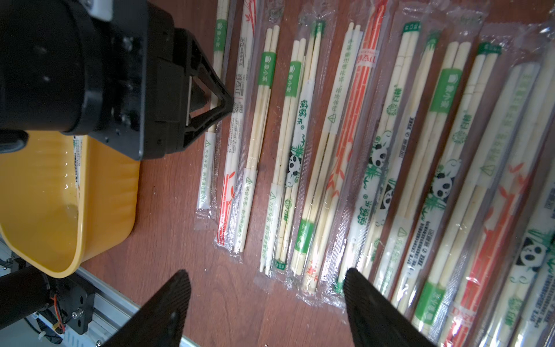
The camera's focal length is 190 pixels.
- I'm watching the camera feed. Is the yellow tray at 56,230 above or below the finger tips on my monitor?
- The yellow tray at 56,230 appears above the finger tips in the 2D image.
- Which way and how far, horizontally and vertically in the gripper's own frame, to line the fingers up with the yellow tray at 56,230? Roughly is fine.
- The gripper should go 28 cm left and 9 cm down.
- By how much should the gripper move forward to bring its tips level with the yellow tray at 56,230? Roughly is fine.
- The yellow tray at 56,230 is 13 cm ahead.
